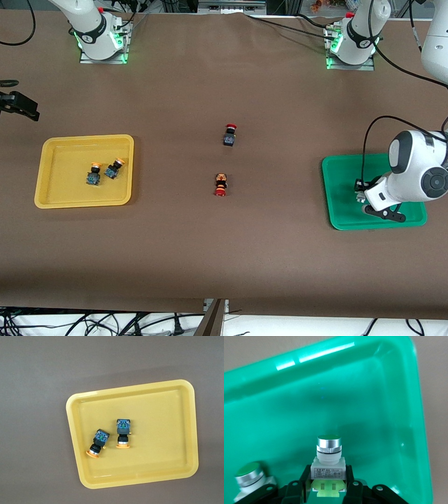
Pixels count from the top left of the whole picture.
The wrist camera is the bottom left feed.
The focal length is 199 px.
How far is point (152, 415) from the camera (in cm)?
54.6
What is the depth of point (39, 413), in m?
0.545
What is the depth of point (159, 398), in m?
0.535
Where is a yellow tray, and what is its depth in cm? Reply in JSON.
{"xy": [132, 389], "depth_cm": 51.0}
